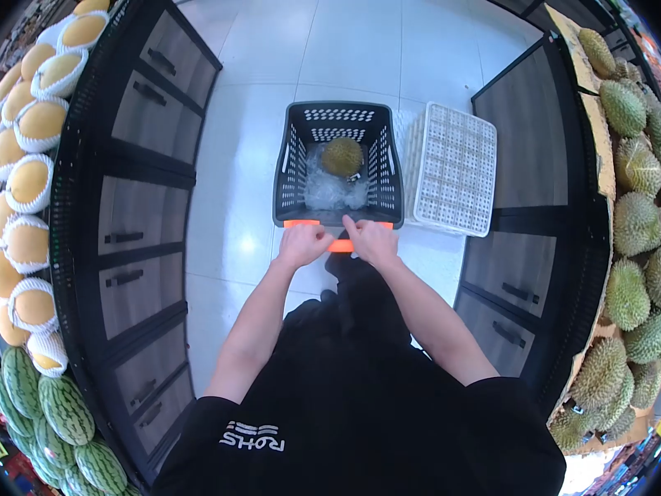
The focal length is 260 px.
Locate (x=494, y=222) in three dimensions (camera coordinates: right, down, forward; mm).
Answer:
(774, -122, 1015)

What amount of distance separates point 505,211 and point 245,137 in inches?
54.65

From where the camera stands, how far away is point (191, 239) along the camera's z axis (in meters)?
1.31

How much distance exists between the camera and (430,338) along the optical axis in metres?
0.35

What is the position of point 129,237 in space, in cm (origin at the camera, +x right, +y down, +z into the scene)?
(-84.3, -4.7, 82.1)

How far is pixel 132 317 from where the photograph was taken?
2.725 ft

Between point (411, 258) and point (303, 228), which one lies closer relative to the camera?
point (303, 228)

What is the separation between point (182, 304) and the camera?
50.35 inches

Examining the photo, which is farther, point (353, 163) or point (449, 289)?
point (449, 289)

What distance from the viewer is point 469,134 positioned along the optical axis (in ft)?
3.20

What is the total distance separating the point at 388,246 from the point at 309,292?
33.43 inches

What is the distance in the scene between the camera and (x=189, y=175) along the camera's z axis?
1185mm

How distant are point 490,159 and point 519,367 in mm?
921

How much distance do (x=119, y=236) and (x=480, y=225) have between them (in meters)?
1.57

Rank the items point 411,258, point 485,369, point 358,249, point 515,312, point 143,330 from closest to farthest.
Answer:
point 485,369 < point 358,249 < point 515,312 < point 143,330 < point 411,258

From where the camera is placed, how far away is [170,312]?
1.12m

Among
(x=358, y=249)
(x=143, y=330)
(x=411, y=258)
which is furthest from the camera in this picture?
(x=411, y=258)

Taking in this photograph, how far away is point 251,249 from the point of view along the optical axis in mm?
1334

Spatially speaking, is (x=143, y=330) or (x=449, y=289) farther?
(x=449, y=289)

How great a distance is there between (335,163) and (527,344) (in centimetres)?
105.8

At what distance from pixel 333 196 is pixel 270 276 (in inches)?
32.73

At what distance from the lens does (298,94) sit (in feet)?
3.99

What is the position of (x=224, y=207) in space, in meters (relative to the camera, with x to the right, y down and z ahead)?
(-0.588, -0.224, 1.310)
